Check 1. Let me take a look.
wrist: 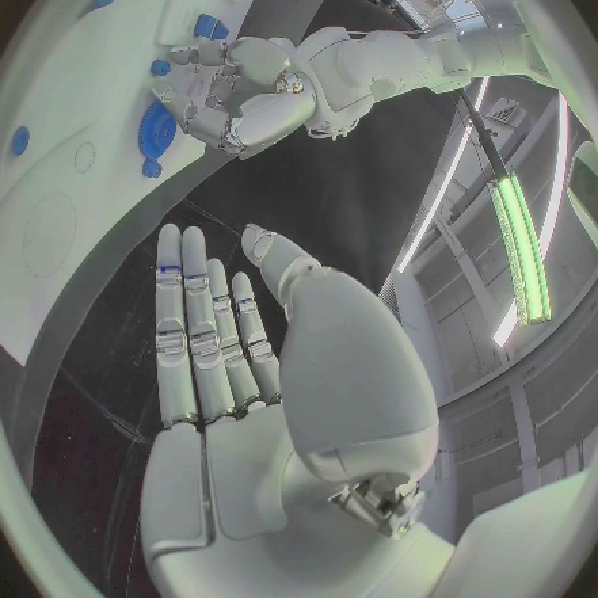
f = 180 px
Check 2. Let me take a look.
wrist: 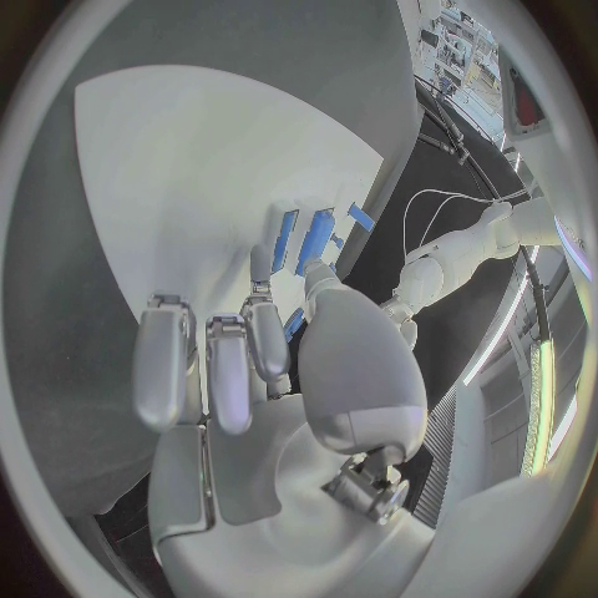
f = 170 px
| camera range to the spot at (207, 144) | 62 millimetres |
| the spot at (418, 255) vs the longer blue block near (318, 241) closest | The longer blue block near (318, 241) |
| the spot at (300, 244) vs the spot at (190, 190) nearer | The spot at (190, 190) |
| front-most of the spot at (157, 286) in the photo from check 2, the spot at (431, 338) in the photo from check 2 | The spot at (157, 286) in the photo from check 2 |
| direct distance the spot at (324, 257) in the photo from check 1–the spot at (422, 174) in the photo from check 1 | 698 millimetres |
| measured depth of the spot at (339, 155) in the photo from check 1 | 739 millimetres |
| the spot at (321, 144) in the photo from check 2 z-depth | 124 millimetres |
